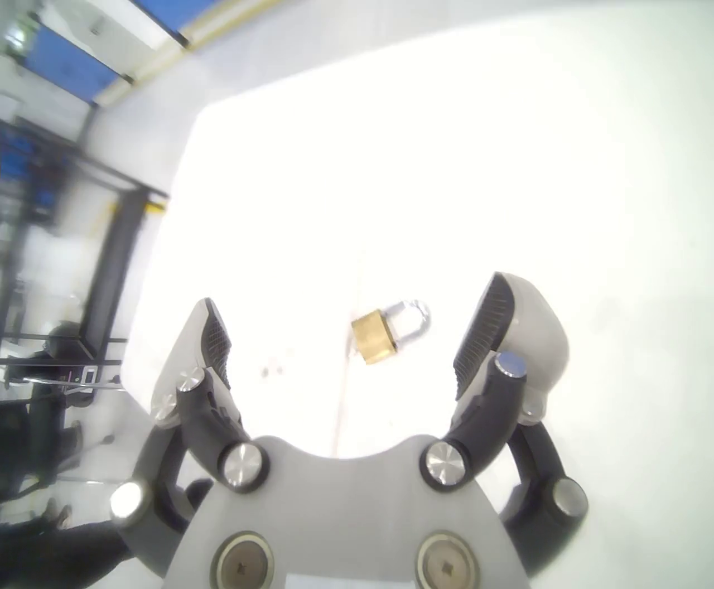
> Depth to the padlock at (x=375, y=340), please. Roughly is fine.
Roughly 26 centimeters.
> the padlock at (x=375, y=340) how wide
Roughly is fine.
Probably around 4 centimeters.
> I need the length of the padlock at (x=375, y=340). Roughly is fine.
8 centimeters end to end.
